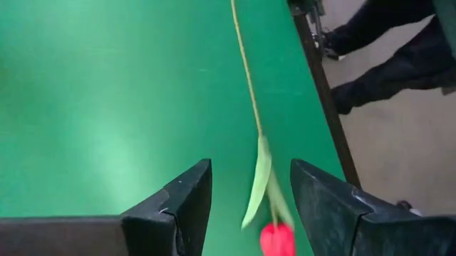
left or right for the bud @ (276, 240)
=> Right.
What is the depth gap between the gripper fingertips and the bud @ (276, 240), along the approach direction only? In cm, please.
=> 10.2 centimeters.
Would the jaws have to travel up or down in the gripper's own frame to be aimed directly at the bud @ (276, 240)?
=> Down.
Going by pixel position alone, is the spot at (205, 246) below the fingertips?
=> Yes.
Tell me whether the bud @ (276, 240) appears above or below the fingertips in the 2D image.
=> Below.
